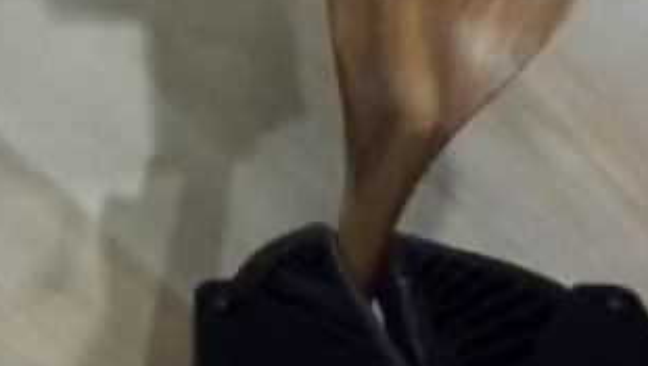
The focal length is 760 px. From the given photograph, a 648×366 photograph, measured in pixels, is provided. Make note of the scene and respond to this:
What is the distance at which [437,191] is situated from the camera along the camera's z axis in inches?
11.41

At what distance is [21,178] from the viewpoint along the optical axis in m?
0.24

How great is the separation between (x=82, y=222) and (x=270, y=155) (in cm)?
6.9

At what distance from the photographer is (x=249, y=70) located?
0.852ft

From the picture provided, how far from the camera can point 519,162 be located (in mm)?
299

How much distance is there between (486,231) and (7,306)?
0.578 feet

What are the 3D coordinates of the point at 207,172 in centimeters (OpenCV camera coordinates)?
(-4.0, -0.4, 26.0)

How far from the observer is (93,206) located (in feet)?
0.81

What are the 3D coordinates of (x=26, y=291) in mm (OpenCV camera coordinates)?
(-100, 37, 244)

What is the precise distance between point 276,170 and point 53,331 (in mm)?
96

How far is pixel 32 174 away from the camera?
0.786 feet

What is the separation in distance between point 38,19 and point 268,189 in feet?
0.32

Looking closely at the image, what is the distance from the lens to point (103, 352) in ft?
0.84

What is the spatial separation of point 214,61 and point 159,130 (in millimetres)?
30

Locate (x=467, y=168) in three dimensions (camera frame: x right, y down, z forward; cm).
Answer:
(5.1, -0.5, 29.2)

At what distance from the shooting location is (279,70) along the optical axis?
26.3 centimetres

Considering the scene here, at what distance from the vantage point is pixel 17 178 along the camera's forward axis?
0.24 meters
